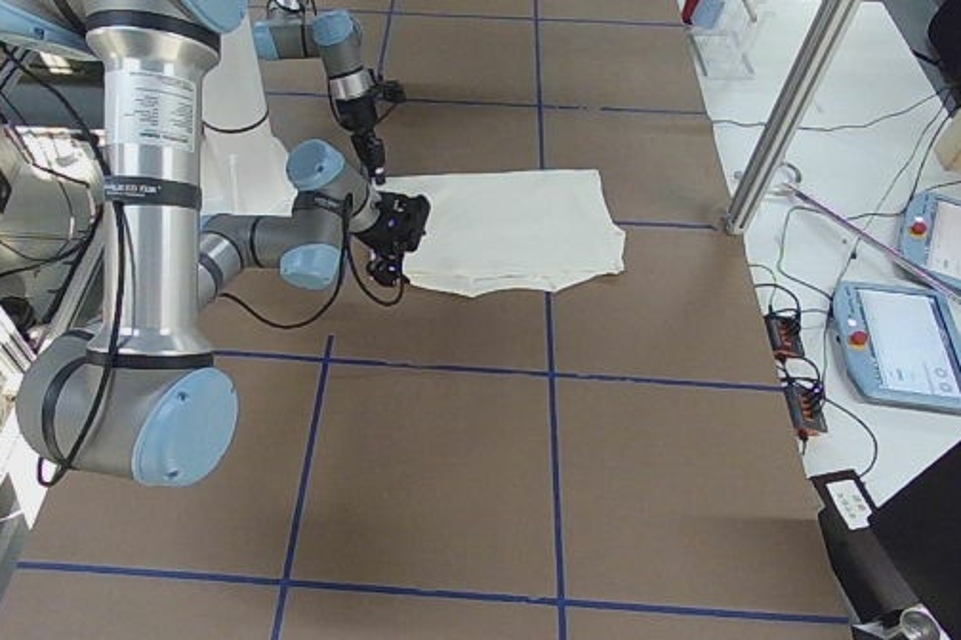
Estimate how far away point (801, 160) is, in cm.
173.2
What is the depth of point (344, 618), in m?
0.989
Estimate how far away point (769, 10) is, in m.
2.133
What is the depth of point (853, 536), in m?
1.097
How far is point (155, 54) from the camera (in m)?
0.611
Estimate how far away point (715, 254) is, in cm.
140.2
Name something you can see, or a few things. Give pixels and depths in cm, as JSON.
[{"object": "blue cup", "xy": [706, 12], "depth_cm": 195.5}, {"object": "reacher grabber stick", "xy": [782, 187], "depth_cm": 166.1}, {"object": "orange black connector strip", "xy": [805, 397], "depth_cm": 127.6}, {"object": "silver metal cylinder", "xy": [918, 623], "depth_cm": 106.0}]
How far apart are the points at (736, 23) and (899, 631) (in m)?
1.606
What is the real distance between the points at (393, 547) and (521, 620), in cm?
21.1
